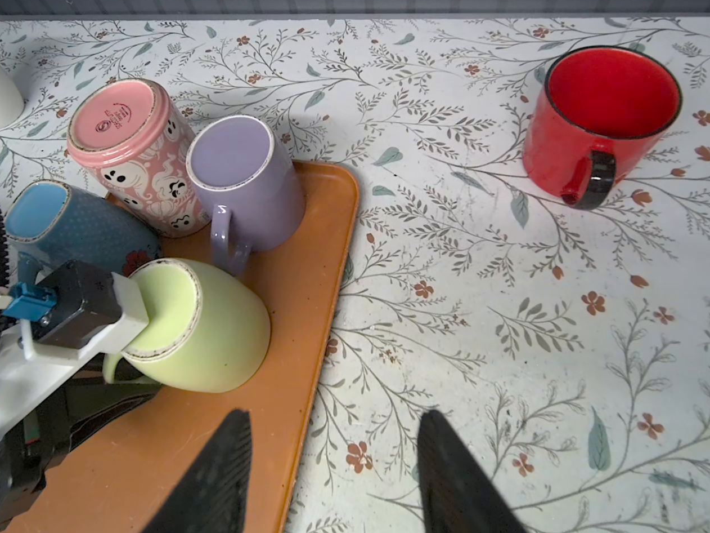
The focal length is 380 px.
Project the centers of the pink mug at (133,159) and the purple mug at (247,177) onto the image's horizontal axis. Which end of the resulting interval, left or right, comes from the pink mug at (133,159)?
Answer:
left
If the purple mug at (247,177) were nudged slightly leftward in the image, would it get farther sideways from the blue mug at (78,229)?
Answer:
no
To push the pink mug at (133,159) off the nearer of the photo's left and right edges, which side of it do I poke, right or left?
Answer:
right
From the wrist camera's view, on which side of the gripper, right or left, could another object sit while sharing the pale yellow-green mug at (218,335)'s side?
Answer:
left
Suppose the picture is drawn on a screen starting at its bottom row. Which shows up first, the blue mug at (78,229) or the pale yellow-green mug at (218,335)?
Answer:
the pale yellow-green mug
